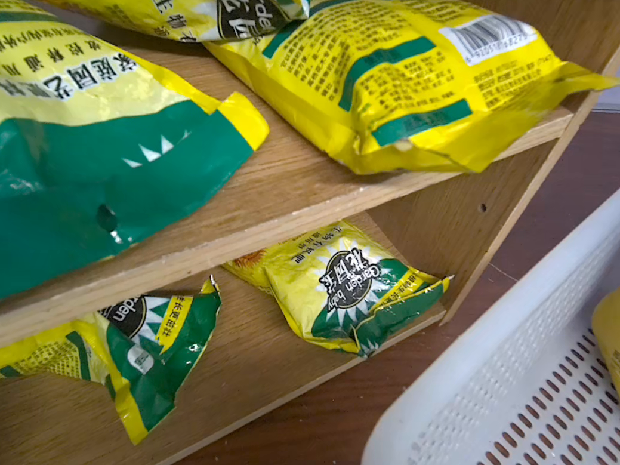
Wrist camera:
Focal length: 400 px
which nearer the white basket at pixel (438, 364) or the spot at pixel (448, 62):
the spot at pixel (448, 62)
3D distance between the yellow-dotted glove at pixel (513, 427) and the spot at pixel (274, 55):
not in this picture
the spot at pixel (37, 39) depth estimate:
121 mm
shelf visible:
Y
